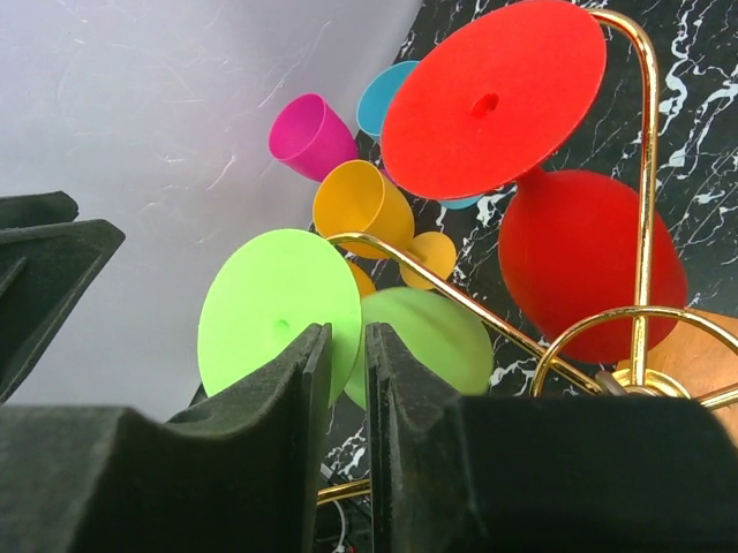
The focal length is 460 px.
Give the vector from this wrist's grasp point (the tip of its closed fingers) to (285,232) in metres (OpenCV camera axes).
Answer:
(-0.023, -0.034, 0.015)

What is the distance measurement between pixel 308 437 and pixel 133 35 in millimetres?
525

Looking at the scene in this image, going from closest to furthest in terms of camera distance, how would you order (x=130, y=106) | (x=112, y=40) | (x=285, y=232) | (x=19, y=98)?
(x=285, y=232)
(x=19, y=98)
(x=112, y=40)
(x=130, y=106)

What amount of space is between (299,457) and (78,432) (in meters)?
0.078

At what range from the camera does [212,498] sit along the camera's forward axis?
0.055 m

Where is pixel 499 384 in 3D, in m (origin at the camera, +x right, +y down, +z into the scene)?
(0.130, 0.103, 0.453)

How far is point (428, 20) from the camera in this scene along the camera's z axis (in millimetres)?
679

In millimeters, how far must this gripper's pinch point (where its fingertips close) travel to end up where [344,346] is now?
6

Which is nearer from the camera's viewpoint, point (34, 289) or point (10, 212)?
point (34, 289)

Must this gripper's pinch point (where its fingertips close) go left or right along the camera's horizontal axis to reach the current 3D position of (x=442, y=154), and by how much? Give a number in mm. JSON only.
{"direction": "right", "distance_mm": 32}

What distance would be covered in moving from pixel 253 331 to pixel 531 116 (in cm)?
11.7

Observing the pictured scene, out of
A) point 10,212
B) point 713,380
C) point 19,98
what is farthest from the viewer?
point 19,98

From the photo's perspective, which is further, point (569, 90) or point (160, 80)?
point (160, 80)

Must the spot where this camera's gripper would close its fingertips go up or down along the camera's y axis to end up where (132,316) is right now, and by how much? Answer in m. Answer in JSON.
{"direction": "down", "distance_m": 0.029}

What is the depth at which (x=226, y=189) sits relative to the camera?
610 millimetres

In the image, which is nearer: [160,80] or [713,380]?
[713,380]

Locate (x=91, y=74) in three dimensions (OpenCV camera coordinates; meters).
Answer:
(-0.286, -0.212, 0.461)

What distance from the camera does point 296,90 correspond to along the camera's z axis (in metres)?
0.633

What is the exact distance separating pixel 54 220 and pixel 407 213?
11.29 inches

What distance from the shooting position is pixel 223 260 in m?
0.644

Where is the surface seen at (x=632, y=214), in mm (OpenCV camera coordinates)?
(110, -28, 189)

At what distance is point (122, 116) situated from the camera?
0.494 meters

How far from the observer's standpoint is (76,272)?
184 mm

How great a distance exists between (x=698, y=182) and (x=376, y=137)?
0.298 meters

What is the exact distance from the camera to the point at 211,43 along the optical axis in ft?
1.742

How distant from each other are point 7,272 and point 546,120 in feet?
0.636

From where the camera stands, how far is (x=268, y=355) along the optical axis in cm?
16.3
